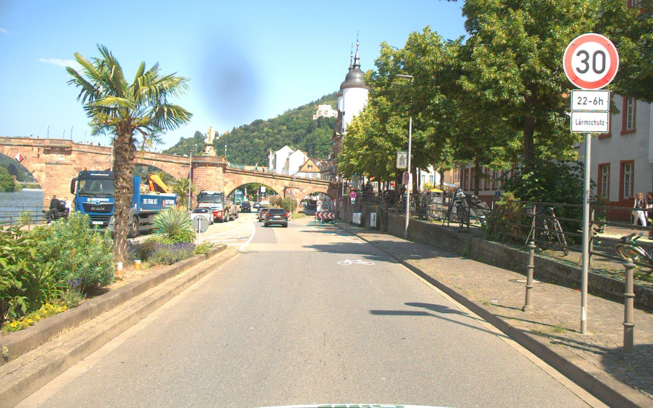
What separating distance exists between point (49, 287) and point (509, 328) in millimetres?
5630

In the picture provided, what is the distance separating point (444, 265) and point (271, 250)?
7.42 m

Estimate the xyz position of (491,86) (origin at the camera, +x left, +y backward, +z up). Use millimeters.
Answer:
(-4210, -14454, 2873)

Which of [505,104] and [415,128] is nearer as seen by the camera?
[505,104]

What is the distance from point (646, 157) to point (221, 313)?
29663 millimetres

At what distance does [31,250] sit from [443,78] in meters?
12.2

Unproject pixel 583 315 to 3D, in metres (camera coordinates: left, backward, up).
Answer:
(-3.22, -7.05, -1.41)

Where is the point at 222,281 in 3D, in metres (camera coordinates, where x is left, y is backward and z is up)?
(2.19, -10.94, -1.53)

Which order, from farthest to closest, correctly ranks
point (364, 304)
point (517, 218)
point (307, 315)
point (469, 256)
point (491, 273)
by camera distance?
point (469, 256) > point (517, 218) > point (491, 273) > point (364, 304) > point (307, 315)

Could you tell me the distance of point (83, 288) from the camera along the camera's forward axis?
738 cm

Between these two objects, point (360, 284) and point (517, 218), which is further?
point (517, 218)

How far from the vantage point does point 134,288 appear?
790 cm

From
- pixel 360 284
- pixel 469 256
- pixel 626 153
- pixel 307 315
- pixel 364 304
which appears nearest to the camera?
pixel 307 315

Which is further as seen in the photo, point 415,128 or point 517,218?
point 415,128

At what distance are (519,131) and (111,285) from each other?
1365 centimetres

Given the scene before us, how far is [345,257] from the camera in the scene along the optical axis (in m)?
16.2

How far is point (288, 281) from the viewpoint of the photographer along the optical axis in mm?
10899

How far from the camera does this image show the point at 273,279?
37.1ft

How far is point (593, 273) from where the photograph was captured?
9109mm

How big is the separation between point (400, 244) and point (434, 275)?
9386 mm

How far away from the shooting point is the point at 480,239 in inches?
593

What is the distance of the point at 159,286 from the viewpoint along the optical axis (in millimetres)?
9088

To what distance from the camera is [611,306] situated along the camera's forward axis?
7.69 metres
